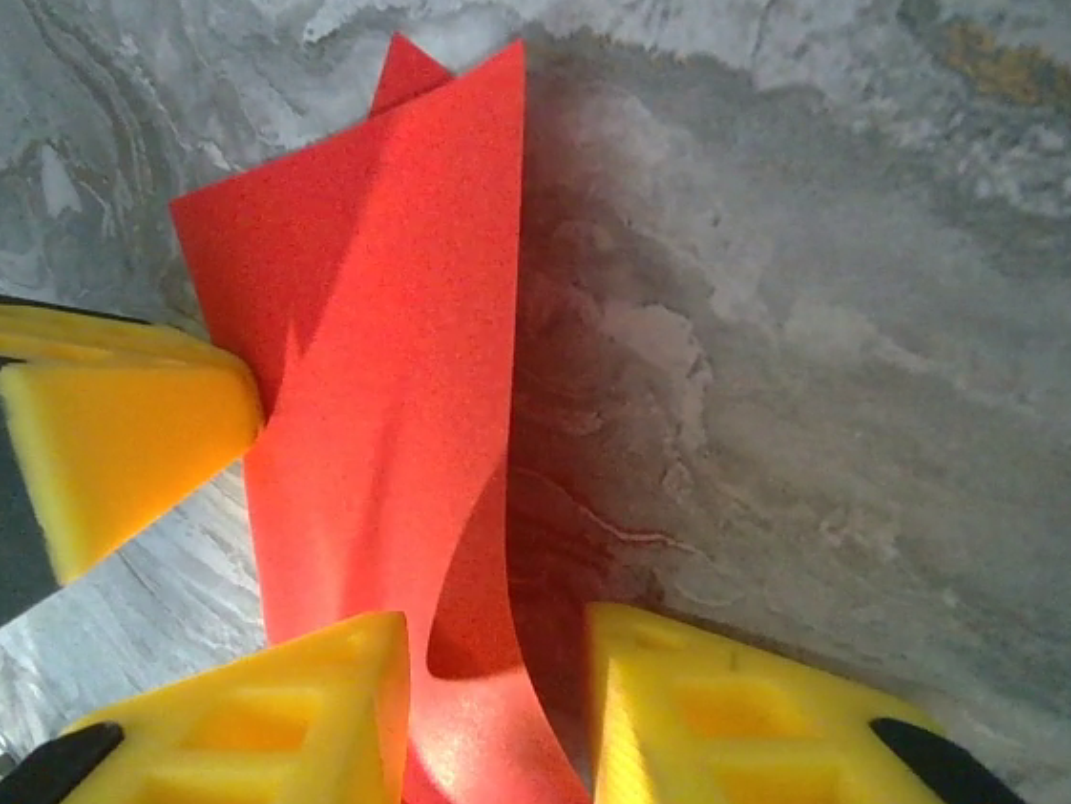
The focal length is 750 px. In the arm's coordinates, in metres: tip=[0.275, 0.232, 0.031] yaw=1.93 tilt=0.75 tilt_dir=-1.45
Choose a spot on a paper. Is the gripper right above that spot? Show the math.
Paper: at (390, 340)
Going straight down, the gripper lands at: (569, 588)
Error right in the image ≈ -0.031 m
Error up in the image ≈ 0.032 m
Image right, in the arm's axes = (cos(yaw), sin(yaw)) = (cos(1.93), sin(1.93)) = (-0.352, 0.936)
Image up, in the arm's axes = (-sin(yaw), cos(yaw)) = (-0.936, -0.352)
Move = error right × image right + error up × image up = -0.031 × (-0.352, 0.936) + 0.032 × (-0.936, -0.352) = (-0.019, -0.040) m
Target = tip + move = (0.275, 0.232) + (-0.019, -0.040) = (0.256, 0.192) m
Distance to move = √((-0.019)² + (-0.040)²) = 0.044 m
Lined up (within 0.02 m)? 0.044 ≥ 0.02, so no
